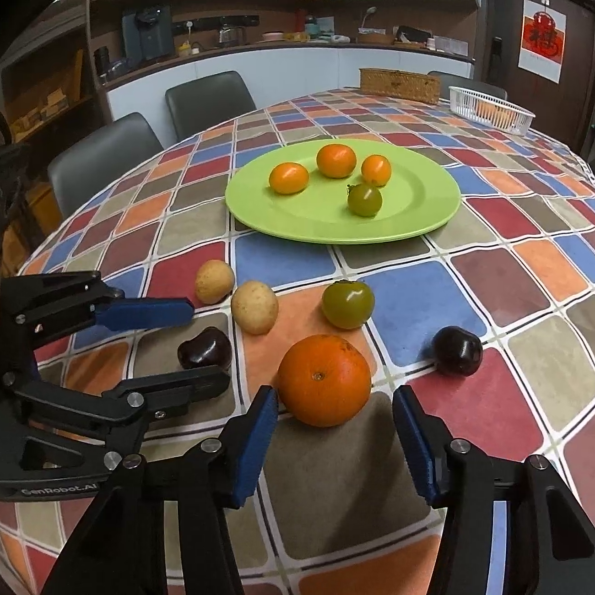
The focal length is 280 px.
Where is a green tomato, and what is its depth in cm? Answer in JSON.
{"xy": [347, 302], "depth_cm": 14.4}
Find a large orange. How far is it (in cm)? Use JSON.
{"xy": [324, 379], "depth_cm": 10.9}
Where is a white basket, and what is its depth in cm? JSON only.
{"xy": [469, 104], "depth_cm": 52.5}
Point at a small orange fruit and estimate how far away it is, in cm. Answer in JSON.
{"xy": [334, 159], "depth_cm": 24.5}
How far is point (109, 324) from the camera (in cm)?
11.6
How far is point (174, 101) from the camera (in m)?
0.67
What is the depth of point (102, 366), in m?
0.14
